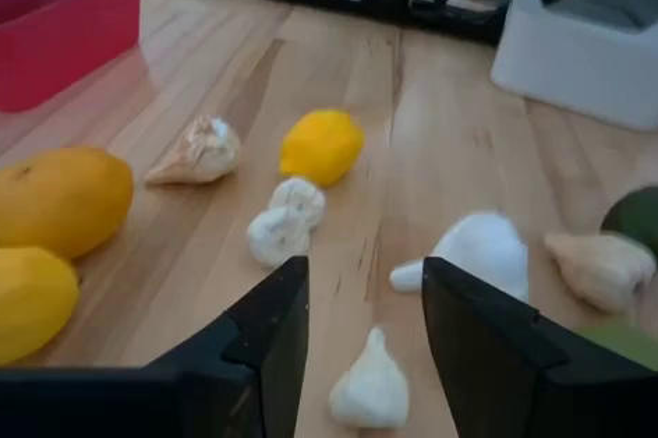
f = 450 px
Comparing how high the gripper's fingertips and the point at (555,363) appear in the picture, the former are higher.
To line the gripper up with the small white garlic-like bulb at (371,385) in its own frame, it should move 0.007 m to the right and 0.086 m down.
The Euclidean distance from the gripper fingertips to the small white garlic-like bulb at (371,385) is 0.105 m.
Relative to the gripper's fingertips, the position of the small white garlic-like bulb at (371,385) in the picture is lower.
